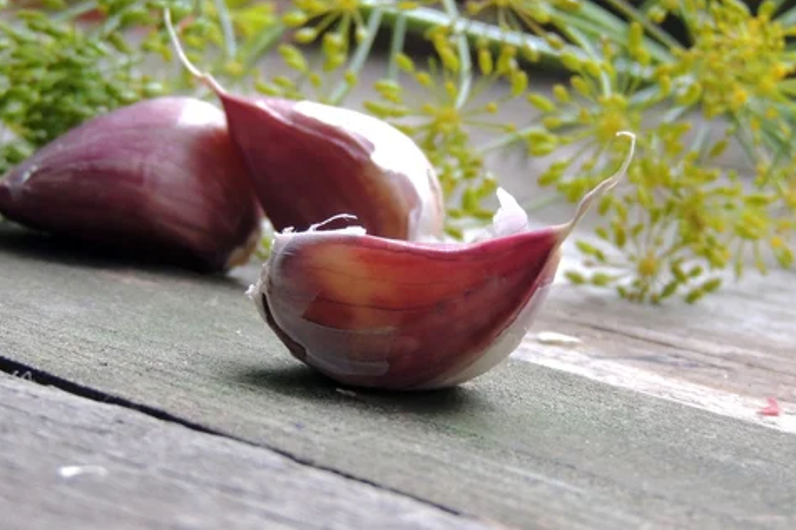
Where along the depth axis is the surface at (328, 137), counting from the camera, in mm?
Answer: 232
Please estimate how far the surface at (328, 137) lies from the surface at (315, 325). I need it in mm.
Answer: 52
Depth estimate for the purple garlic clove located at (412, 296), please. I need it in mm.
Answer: 183
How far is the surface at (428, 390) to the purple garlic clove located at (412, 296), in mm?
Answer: 10
